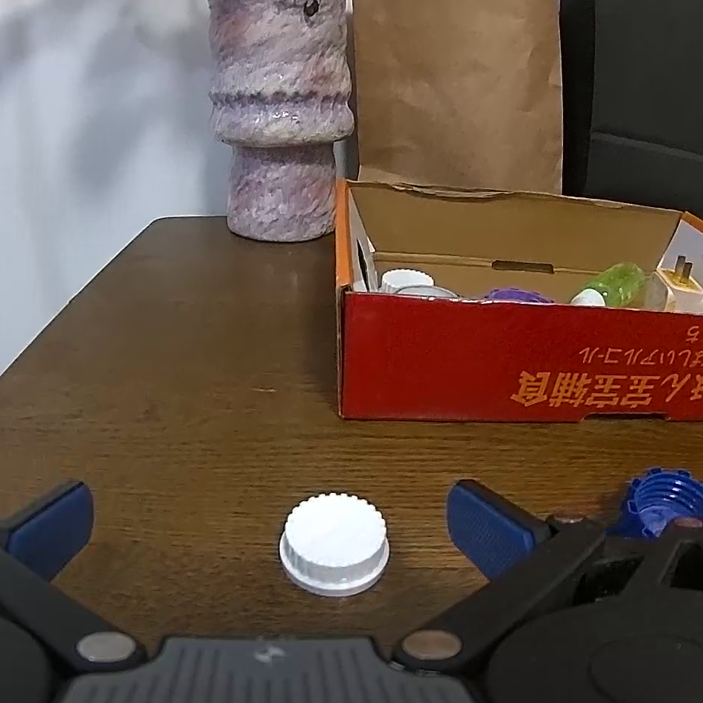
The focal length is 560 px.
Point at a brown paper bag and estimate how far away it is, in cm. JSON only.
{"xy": [453, 83], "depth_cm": 45.3}
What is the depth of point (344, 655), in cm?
5.8
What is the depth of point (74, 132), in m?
0.59
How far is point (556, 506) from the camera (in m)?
0.21
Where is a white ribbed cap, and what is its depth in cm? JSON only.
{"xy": [333, 553], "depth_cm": 18.4}
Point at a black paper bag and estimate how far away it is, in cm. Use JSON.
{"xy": [684, 90], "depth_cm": 36.7}
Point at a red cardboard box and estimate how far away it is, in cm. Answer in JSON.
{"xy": [572, 373], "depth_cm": 24.4}
